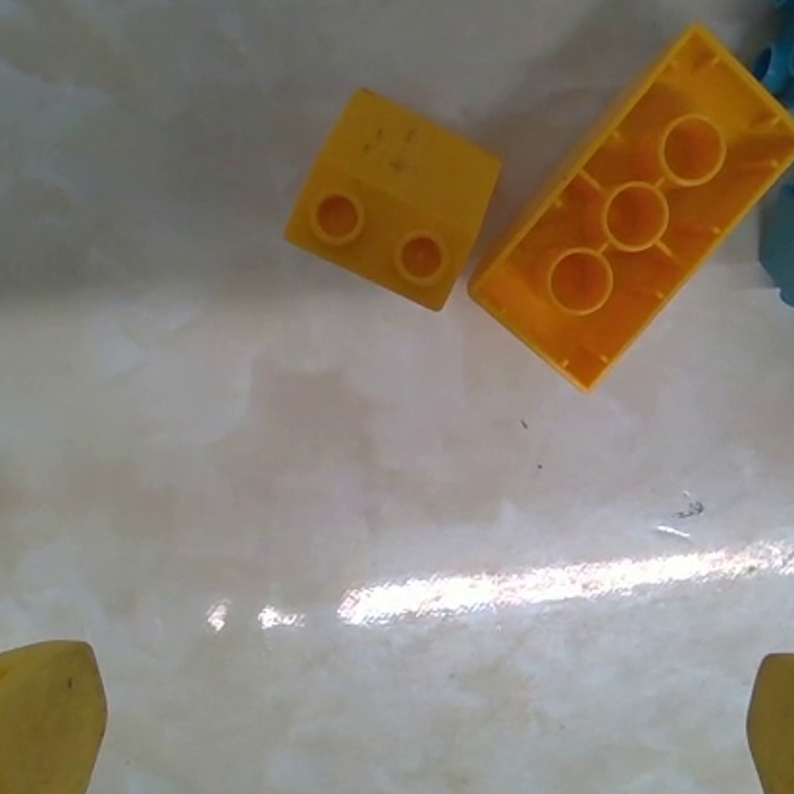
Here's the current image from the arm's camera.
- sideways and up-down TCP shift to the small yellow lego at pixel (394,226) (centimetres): 0.6 left, 4.2 up
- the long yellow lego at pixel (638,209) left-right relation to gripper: right
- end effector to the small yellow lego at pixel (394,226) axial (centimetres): 6.5
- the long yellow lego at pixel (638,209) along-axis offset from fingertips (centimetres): 8.0
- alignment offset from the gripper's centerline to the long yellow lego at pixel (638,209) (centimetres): 4.0 right, 4.2 up
